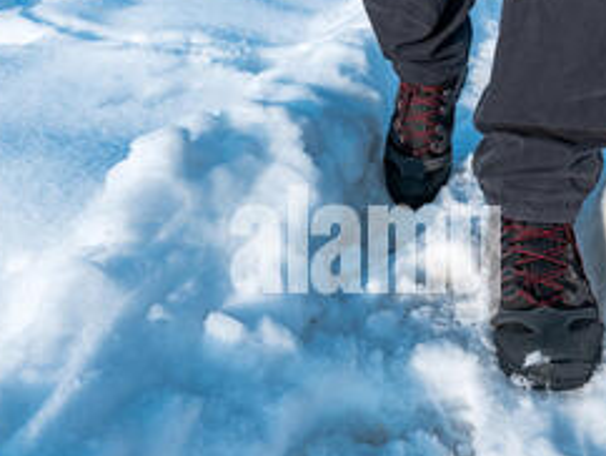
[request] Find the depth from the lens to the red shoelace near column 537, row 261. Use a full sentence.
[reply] The red shoelace near column 537, row 261 appears at a camera distance of 75.7 centimeters.
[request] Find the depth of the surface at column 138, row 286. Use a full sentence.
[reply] The surface at column 138, row 286 appears at a camera distance of 68.2 centimeters.
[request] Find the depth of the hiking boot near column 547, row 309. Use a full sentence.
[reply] The hiking boot near column 547, row 309 appears at a camera distance of 72.8 centimeters.
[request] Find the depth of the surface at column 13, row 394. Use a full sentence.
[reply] The surface at column 13, row 394 appears at a camera distance of 57.9 centimeters.
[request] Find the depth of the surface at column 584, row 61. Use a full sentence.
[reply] The surface at column 584, row 61 appears at a camera distance of 66.6 centimeters.
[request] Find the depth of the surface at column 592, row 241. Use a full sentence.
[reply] The surface at column 592, row 241 appears at a camera distance of 88.7 centimeters.
